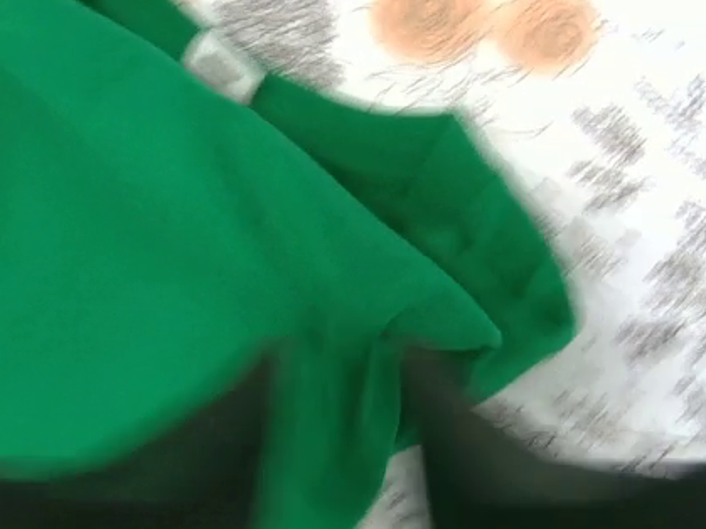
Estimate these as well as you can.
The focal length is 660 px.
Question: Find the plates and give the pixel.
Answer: not in the image

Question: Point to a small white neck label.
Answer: (218, 63)

